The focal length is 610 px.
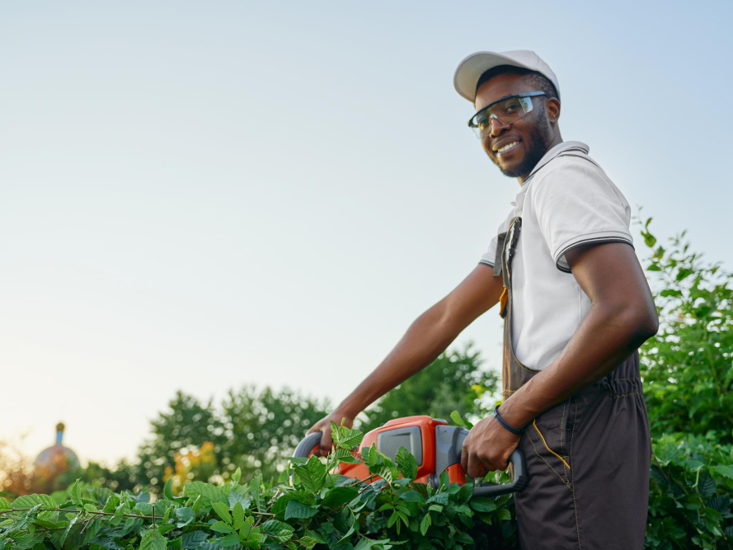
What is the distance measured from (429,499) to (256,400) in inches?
1685

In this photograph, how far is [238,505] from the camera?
4.98 feet

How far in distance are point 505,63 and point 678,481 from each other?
6.13ft

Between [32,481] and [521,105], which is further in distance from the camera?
[32,481]

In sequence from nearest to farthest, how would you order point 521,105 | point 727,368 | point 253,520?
point 253,520 < point 521,105 < point 727,368

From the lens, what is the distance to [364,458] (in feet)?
6.09

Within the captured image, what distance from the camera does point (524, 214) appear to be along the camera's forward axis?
2.09 meters

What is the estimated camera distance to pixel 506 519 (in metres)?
2.01

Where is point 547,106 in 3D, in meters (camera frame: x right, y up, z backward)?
(0.73, 0.68, -2.44)

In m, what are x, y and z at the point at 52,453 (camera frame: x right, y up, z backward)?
(-21.95, -12.45, -42.18)

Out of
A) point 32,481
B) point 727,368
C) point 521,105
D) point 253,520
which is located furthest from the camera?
point 32,481

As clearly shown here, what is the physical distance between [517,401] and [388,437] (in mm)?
517

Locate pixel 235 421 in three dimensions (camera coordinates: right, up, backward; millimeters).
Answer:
(-9187, -10290, -42362)

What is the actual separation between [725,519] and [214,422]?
42.1 meters

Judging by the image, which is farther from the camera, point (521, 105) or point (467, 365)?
point (467, 365)

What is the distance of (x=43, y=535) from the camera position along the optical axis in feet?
5.21

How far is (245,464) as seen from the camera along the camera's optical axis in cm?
3812

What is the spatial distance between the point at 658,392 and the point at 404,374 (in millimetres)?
1879

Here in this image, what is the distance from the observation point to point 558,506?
1.76m

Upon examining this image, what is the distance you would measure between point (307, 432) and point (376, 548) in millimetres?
1310

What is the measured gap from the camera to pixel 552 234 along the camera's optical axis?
1.82m

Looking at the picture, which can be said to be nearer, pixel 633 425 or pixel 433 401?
pixel 633 425

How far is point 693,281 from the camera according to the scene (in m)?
3.82
